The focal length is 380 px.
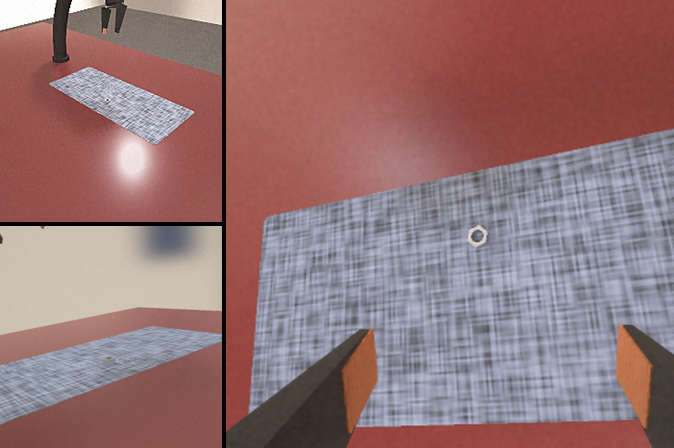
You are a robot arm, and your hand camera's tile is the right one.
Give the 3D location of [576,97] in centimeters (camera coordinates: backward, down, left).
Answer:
(-37.5, -13.0, -13.0)

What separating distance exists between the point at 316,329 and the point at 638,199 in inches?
14.23

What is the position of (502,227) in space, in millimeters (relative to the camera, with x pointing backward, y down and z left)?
(-372, 4, -53)

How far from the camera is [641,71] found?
35.4 centimetres

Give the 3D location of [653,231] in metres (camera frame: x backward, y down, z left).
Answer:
(-0.313, 0.007, -0.180)

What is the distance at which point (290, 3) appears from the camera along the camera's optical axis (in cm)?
59.9

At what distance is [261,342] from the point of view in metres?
0.457

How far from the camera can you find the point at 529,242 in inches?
14.03

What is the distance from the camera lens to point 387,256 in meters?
0.417

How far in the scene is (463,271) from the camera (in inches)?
14.85

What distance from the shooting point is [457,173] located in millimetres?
410

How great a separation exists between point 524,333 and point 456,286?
0.272 ft

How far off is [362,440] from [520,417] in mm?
163

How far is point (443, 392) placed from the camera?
1.162ft

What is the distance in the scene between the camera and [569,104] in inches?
14.83
